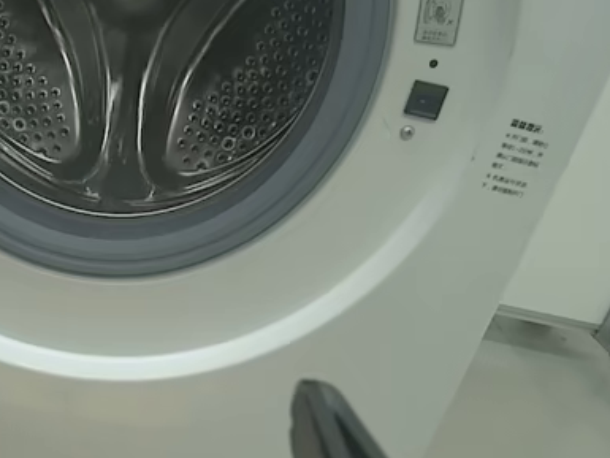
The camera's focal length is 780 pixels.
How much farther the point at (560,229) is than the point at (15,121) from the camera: 80 centimeters.
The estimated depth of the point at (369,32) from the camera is 50 centimeters.
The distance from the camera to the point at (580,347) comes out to 150 centimeters.
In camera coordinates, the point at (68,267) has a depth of 54 centimeters.
